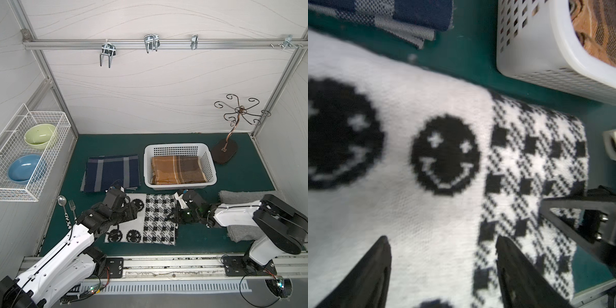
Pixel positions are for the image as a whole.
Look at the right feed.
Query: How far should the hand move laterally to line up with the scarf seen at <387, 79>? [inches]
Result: For the scarf seen at <387, 79>: 1.8 inches left.
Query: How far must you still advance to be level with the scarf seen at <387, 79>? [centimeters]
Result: About 8.3 centimeters along the axis.
